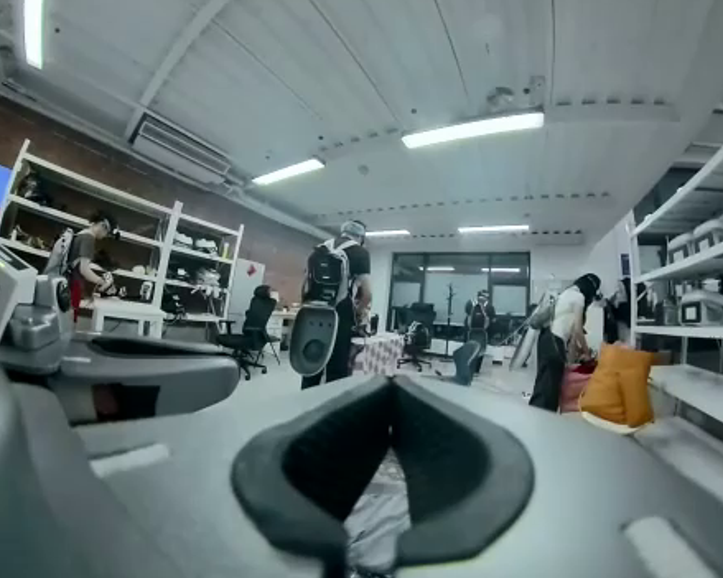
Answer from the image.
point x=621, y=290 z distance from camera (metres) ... 3.36
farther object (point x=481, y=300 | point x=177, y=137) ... point x=481, y=300
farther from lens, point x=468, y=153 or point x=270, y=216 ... point x=270, y=216
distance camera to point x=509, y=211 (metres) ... 3.69
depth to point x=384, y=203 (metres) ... 4.34
